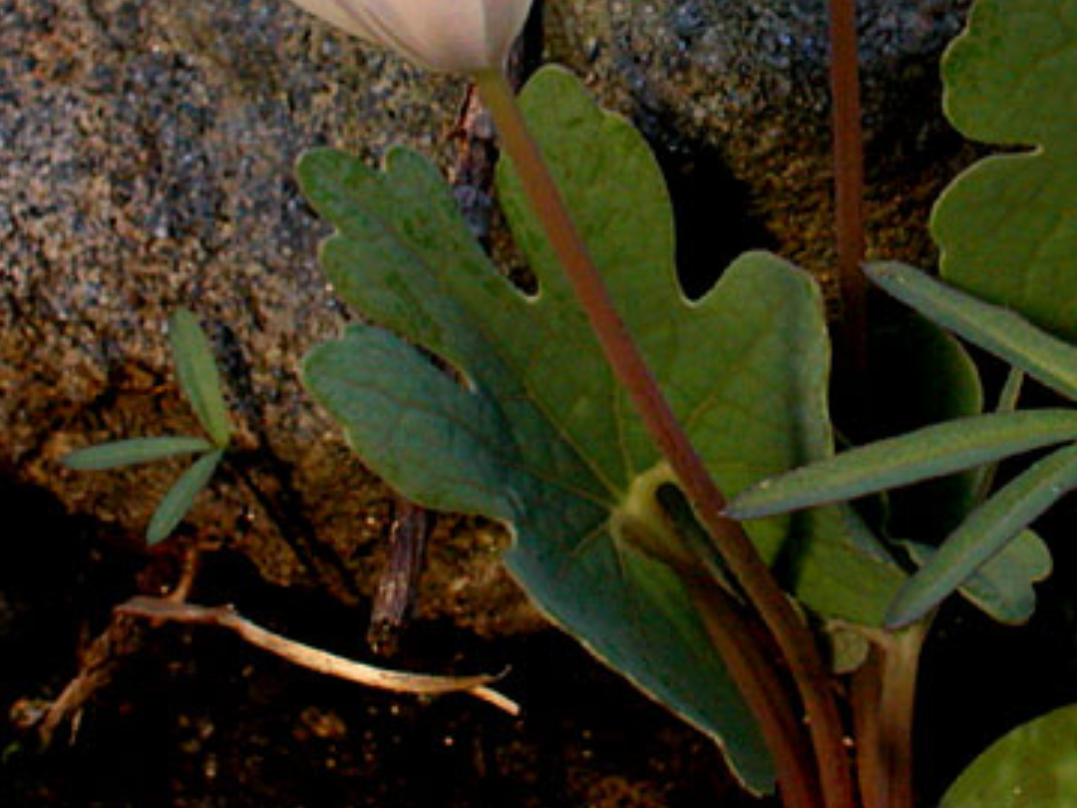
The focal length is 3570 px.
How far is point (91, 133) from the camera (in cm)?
42.6
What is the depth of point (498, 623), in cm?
41.6
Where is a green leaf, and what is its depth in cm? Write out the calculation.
Position in the image: (563, 387)
Edge pixels: (390, 154), (767, 788)
Size in the image = sqrt((767 - 390)^2 + (788 - 154)^2) = 738 px
Real size: about 7.2 cm
Depth = focal length * real size / size in the image = 3570 * 7.2 / 738 = 34.8 cm
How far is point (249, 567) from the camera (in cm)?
42.8
